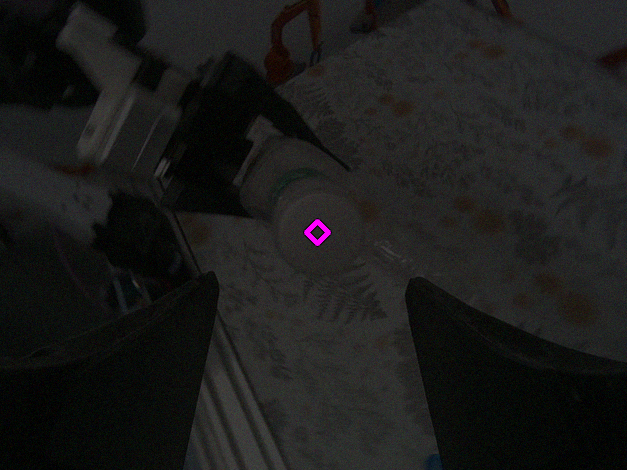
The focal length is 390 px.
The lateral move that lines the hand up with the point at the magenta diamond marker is 2 mm to the right.
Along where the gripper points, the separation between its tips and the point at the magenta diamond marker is 25 mm.
